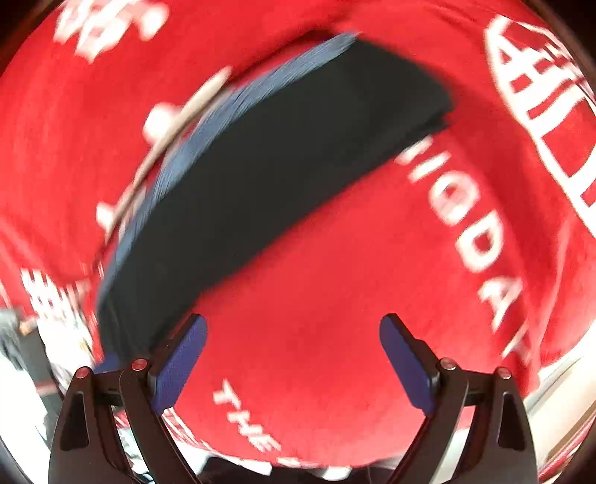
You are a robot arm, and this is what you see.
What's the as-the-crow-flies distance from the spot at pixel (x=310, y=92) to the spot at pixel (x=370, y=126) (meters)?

Looks like 0.056 m.

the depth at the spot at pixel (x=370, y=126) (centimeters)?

Looks like 12.6 cm.

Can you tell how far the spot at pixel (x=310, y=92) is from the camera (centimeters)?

It's about 14.2 cm away.

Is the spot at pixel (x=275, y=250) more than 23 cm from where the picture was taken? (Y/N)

N

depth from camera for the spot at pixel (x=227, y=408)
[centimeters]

Estimated at 19.5 cm.

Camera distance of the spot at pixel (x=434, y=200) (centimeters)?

I'd estimate 12.2 cm.

